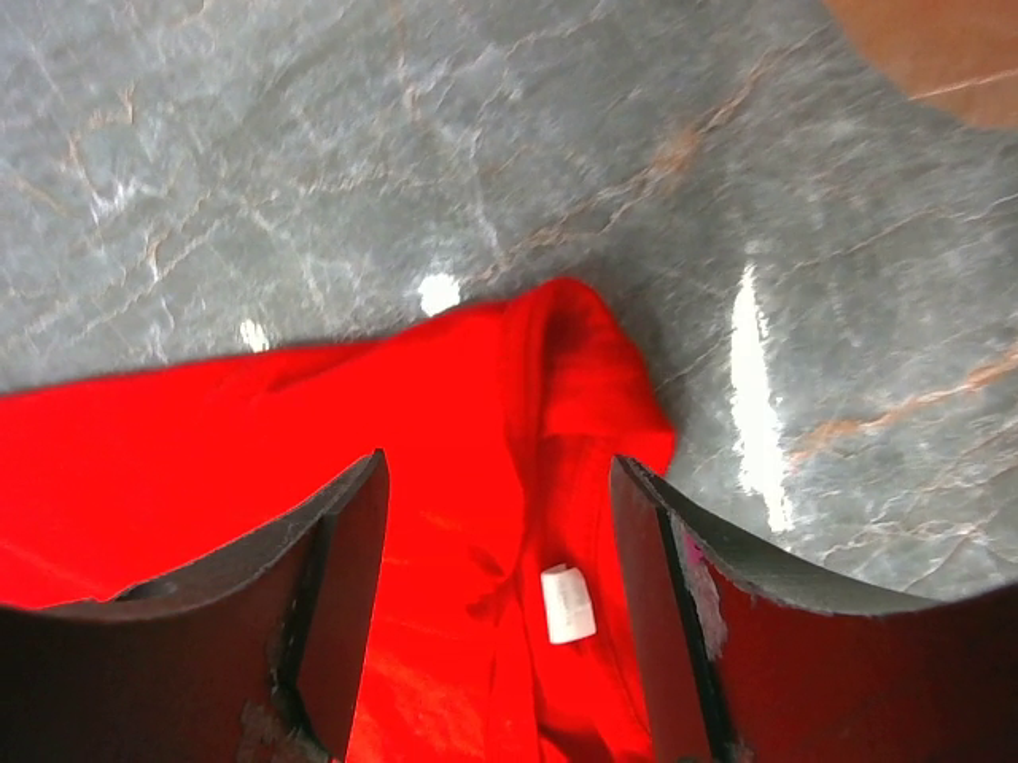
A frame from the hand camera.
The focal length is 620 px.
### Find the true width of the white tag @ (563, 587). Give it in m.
0.016 meters.

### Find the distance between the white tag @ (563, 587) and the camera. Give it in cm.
22.1 centimeters.

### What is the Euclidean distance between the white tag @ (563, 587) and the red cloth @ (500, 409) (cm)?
7.2 centimeters.

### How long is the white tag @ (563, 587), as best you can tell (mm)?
27 millimeters.

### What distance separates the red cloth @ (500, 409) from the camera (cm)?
20.0 centimeters.

